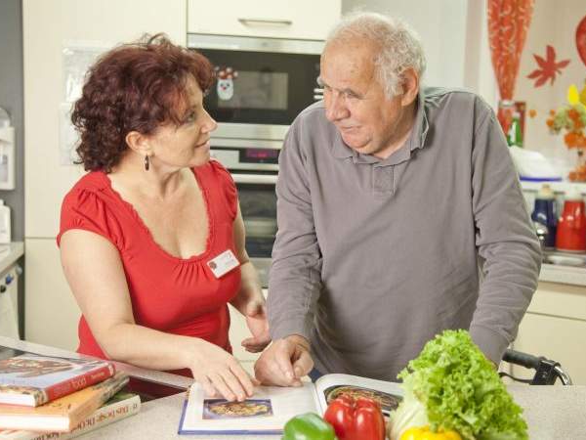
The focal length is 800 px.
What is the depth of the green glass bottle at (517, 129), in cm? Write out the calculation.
Endpoints: (518, 112), (514, 146)
True span ≈ 16.3 cm
Span in the image = sqrt((518 - 514)^2 + (146 - 112)^2) = 34 px
Depth = focal length * true span / span in the image = 800 * 16.3 / 34 = 383.5 cm
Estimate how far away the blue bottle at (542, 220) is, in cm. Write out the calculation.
Endpoints: (543, 184), (549, 248)
True span ≈ 28.6 cm
Span in the image = sqrt((549 - 543)^2 + (248 - 184)^2) = 64 px
Depth = focal length * true span / span in the image = 800 * 28.6 / 64 = 357.5 cm
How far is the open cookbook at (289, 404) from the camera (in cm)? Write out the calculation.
Endpoints: (181, 412), (402, 397)
True span ≈ 38.4 cm
Span in the image = sqrt((402 - 181)^2 + (412 - 397)^2) = 222 px
Depth = focal length * true span / span in the image = 800 * 38.4 / 222 = 138.4 cm
